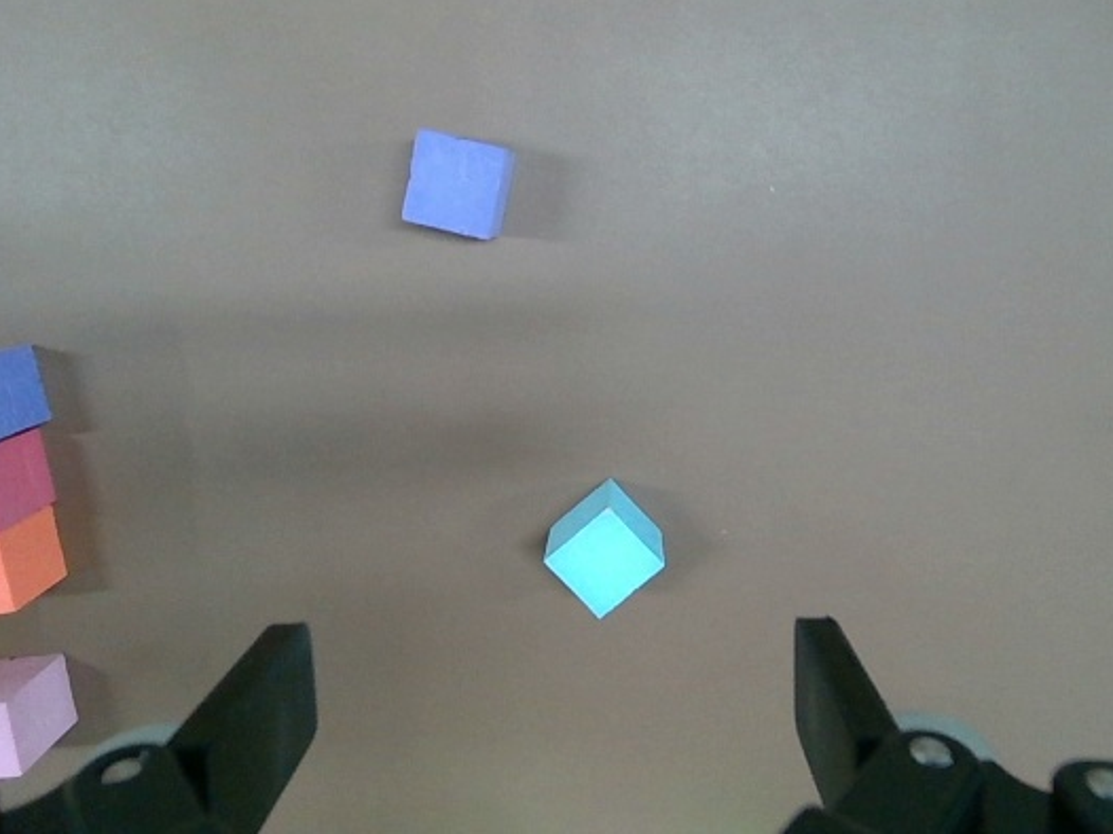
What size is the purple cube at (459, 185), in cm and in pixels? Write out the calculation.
Actual size ≈ 6.4 cm
Edge pixels: (408, 175), (507, 196)
Size in the image = √((507 − 408)² + (196 − 175)²) = 101 px
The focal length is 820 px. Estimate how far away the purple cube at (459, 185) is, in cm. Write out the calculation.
Distance = focal length × actual size / size in the image = 820 × 6.4 / 101 = 52.0 cm
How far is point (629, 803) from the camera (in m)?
0.66
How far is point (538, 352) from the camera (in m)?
0.60
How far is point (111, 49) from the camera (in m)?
0.57
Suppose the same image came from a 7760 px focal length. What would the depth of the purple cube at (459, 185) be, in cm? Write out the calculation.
Distance = focal length × actual size / size in the image = 7760 × 6.4 / 101 = 491.7 cm
